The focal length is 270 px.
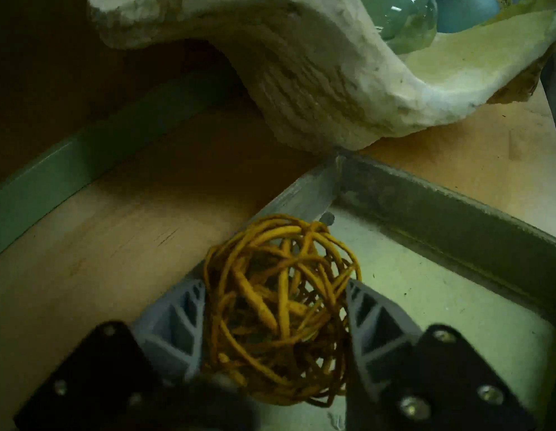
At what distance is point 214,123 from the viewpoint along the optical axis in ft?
1.118

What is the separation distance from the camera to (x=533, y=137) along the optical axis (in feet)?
0.881

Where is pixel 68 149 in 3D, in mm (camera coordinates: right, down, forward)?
(-217, -68, 254)

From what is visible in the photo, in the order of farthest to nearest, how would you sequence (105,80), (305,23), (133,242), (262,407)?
1. (105,80)
2. (133,242)
3. (262,407)
4. (305,23)

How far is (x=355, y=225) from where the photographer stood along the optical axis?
20.2 centimetres

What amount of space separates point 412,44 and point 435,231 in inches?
7.87

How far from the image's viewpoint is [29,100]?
0.704 feet

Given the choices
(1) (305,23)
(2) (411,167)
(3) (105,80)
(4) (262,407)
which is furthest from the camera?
(3) (105,80)

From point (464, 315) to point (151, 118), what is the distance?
0.363 m

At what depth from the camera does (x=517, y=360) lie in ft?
0.413

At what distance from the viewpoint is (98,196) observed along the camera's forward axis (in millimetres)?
263

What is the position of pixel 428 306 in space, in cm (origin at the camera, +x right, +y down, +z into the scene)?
(9.1, 5.5, 15.7)

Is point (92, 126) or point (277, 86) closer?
point (277, 86)

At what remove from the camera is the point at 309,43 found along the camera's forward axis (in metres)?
0.106

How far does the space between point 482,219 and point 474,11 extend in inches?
11.04

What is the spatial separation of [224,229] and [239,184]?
54mm

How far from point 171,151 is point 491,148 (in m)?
0.352

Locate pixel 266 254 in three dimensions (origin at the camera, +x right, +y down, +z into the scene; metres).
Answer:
(-0.005, 0.017, 0.117)

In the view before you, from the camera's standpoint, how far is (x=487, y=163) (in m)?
0.242

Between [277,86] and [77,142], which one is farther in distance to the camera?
[77,142]

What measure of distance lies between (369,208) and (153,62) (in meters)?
0.300

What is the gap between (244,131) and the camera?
1.052 feet
